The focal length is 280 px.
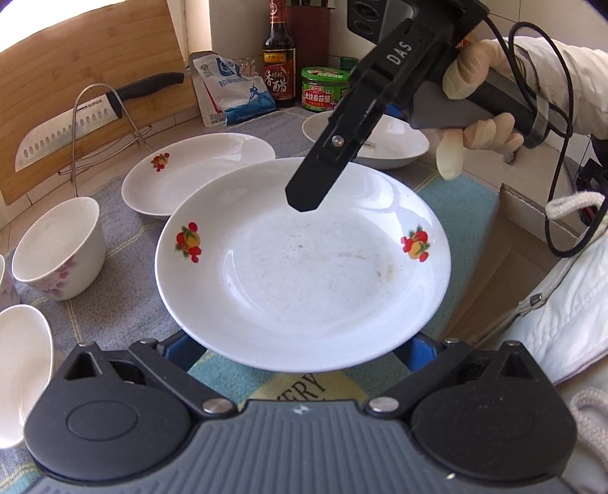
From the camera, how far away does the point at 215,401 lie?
62 millimetres

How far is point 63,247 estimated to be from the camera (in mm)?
219

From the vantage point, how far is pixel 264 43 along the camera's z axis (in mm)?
435

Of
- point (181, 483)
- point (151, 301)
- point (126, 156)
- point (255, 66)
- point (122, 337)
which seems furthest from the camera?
point (255, 66)

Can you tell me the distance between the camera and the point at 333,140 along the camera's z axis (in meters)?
0.12

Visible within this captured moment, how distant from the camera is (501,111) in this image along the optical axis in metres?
0.14

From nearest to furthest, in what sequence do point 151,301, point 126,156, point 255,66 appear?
point 151,301 → point 126,156 → point 255,66

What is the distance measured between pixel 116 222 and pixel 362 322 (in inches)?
11.07

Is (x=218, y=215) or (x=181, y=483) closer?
(x=181, y=483)

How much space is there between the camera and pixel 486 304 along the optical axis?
55.8 centimetres

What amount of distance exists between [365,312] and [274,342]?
0.05m

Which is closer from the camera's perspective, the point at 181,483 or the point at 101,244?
the point at 181,483

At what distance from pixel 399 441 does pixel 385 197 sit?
168 mm

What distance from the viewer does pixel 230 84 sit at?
433mm

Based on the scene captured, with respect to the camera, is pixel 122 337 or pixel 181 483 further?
pixel 122 337

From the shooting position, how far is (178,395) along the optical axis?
2.46 inches

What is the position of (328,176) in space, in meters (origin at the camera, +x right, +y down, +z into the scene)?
(0.013, -0.036, 0.128)

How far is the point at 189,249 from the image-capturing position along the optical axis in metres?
0.17

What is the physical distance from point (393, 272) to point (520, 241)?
436mm

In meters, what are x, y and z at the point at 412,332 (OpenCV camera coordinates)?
(0.046, 0.032, 0.108)

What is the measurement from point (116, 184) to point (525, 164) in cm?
73.2

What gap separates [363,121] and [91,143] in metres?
0.39

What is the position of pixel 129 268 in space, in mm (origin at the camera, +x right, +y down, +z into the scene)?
(-158, 12, 227)
